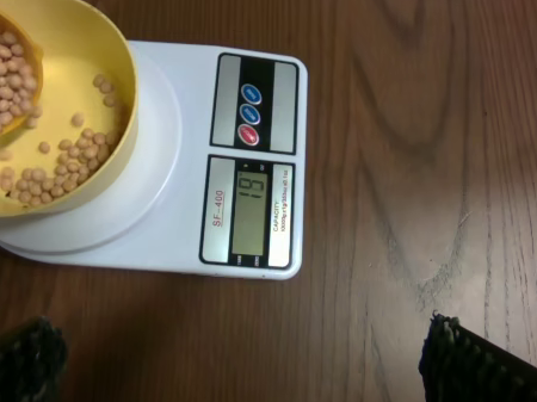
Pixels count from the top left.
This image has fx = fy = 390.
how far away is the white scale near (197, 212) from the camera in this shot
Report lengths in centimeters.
Measured from the camera, the white scale near (197, 212) is 23.6 cm away.
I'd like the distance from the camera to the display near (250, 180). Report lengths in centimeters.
The camera sees the display near (250, 180) at a depth of 24.4 cm.
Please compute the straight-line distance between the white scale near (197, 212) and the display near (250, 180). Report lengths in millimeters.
Taking depth into account, the white scale near (197, 212) and the display near (250, 180) are 39 mm apart.
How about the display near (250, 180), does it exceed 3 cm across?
no
